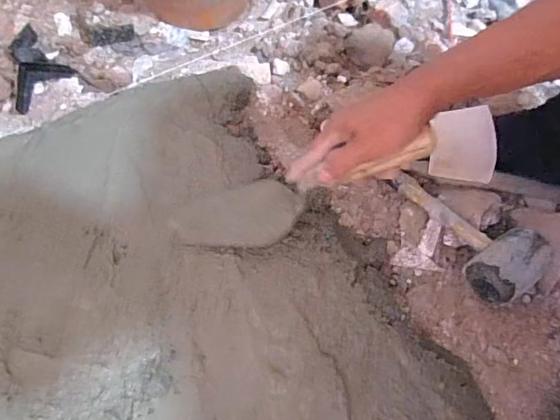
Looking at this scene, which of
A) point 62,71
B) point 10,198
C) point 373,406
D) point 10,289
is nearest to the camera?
point 373,406

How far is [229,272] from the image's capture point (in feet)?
1.48

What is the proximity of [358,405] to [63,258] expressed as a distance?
347mm

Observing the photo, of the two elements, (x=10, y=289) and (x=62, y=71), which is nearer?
(x=10, y=289)

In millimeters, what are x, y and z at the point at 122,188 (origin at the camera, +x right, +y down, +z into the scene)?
(-192, -26, 496)

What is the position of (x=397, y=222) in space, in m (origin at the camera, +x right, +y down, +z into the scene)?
(0.146, 0.015, 0.526)

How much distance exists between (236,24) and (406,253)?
0.48 metres

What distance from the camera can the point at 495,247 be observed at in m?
0.46

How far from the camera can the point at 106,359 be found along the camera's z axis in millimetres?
401

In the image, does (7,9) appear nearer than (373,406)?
No

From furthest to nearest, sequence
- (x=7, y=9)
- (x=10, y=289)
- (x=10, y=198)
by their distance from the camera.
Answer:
1. (x=7, y=9)
2. (x=10, y=198)
3. (x=10, y=289)

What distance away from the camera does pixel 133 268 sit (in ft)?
1.48

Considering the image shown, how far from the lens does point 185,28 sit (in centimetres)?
69.7

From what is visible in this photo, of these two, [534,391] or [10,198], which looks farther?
[10,198]

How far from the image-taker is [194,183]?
1.653ft

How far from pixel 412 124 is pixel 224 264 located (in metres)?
0.24

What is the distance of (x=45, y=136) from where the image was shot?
53.4 centimetres

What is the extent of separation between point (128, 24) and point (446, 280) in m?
0.62

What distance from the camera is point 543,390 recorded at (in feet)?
1.40

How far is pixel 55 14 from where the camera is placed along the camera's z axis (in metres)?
0.68

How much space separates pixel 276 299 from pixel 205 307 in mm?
76

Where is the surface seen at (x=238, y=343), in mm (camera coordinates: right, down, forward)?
(-42, 134, 413)

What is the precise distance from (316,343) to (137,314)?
7.36 inches
